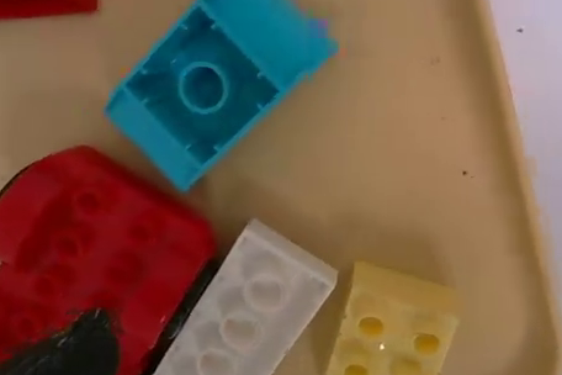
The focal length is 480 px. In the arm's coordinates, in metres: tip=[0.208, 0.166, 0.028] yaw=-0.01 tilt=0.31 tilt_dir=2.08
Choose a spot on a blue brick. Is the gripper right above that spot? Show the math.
Blue brick: at (223, 70)
Spot straight below the gripper: (370, 233)
Error right in the picture ≈ -0.037 m
Error up in the picture ≈ 0.052 m
Picture right, in the arm's axes = (cos(yaw), sin(yaw)) = (cos(-0.01), sin(-0.01)) = (1.000, -0.010)
Picture up, in the arm's axes = (-sin(yaw), cos(yaw)) = (0.010, 1.000)
Move = error right × picture right + error up × picture up = -0.037 × (1.000, -0.010) + 0.052 × (0.010, 1.000) = (-0.036, 0.052) m
Target = tip + move = (0.208, 0.166) + (-0.036, 0.052) = (0.172, 0.218) m
Distance to move = √((-0.036)² + 0.052²) = 0.063 m
Lined up (within 0.02 m)? 0.063 ≥ 0.02, so no
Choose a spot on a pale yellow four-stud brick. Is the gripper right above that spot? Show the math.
Pale yellow four-stud brick: at (392, 343)
Spot straight below the gripper: (370, 233)
Error right in the picture ≈ 0.008 m
Error up in the picture ≈ -0.028 m
Picture right, in the arm's axes = (cos(yaw), sin(yaw)) = (cos(-0.01), sin(-0.01)) = (1.000, -0.010)
Picture up, in the arm's axes = (-sin(yaw), cos(yaw)) = (0.010, 1.000)
Move = error right × picture right + error up × picture up = 0.008 × (1.000, -0.010) + (-0.028) × (0.010, 1.000) = (0.008, -0.028) m
Target = tip + move = (0.208, 0.166) + (0.008, -0.028) = (0.216, 0.138) m
Distance to move = √(0.008² + (-0.028)²) = 0.029 m
Lined up (within 0.02 m)? 0.029 ≥ 0.02, so no
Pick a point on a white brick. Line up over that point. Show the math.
White brick: at (223, 348)
Spot straight below the gripper: (370, 233)
Error right in the picture ≈ -0.046 m
Error up in the picture ≈ -0.035 m
Picture right, in the arm's axes = (cos(yaw), sin(yaw)) = (cos(-0.01), sin(-0.01)) = (1.000, -0.010)
Picture up, in the arm's axes = (-sin(yaw), cos(yaw)) = (0.010, 1.000)
Move = error right × picture right + error up × picture up = -0.046 × (1.000, -0.010) + (-0.035) × (0.010, 1.000) = (-0.046, -0.035) m
Target = tip + move = (0.208, 0.166) + (-0.046, -0.035) = (0.162, 0.131) m
Distance to move = √((-0.046)² + (-0.035)²) = 0.058 m
Lined up before moving (within 0.02 m)? 0.058 ≥ 0.02, so no
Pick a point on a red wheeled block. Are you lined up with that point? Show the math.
Red wheeled block: at (83, 244)
Spot straight below the gripper: (370, 233)
Error right in the picture ≈ -0.081 m
Error up in the picture ≈ 0.002 m
Picture right, in the arm's axes = (cos(yaw), sin(yaw)) = (cos(-0.01), sin(-0.01)) = (1.000, -0.010)
Picture up, in the arm's axes = (-sin(yaw), cos(yaw)) = (0.010, 1.000)
Move = error right × picture right + error up × picture up = -0.081 × (1.000, -0.010) + 0.002 × (0.010, 1.000) = (-0.081, 0.003) m
Target = tip + move = (0.208, 0.166) + (-0.081, 0.003) = (0.127, 0.169) m
Distance to move = √((-0.081)² + 0.003²) = 0.081 m
Lined up (within 0.02 m)? 0.081 ≥ 0.02, so no
